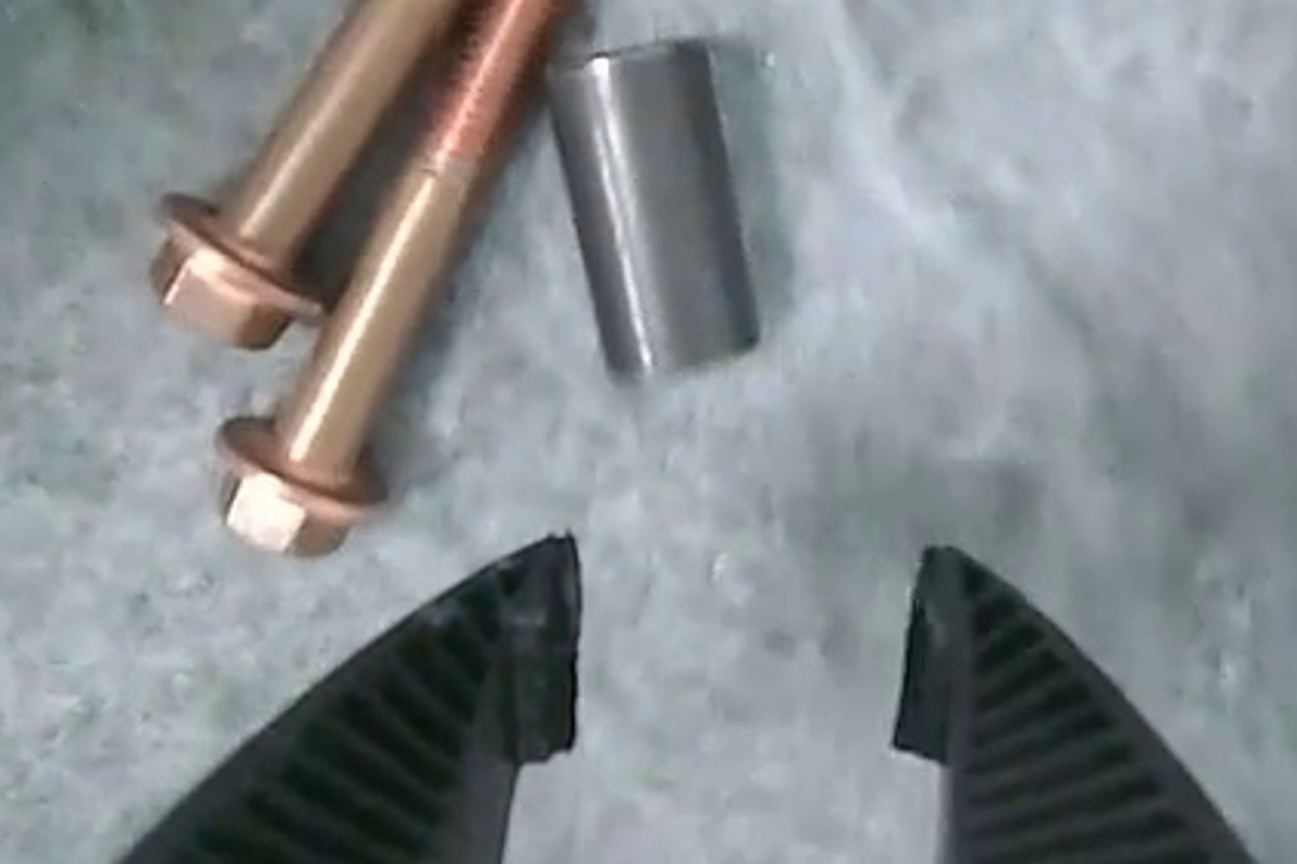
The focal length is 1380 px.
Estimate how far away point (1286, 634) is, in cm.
17.6
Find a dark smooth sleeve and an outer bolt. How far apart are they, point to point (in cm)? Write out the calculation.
Dark smooth sleeve: pixel (650, 207), depth ~ 14.9 cm
Outer bolt: pixel (391, 13), depth ~ 14.8 cm
Offset across the image ~ 3.4 cm
Depth offset = 14.9 - 14.8 = 0.1 cm
Total distance = sqrt(offset across the image**2 + depth offset**2) = sqrt(3.4**2 + 0.1**2) = 3.4 cm
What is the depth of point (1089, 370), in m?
0.168
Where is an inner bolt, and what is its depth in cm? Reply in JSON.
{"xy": [410, 225], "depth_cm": 15.3}
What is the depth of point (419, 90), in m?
0.157
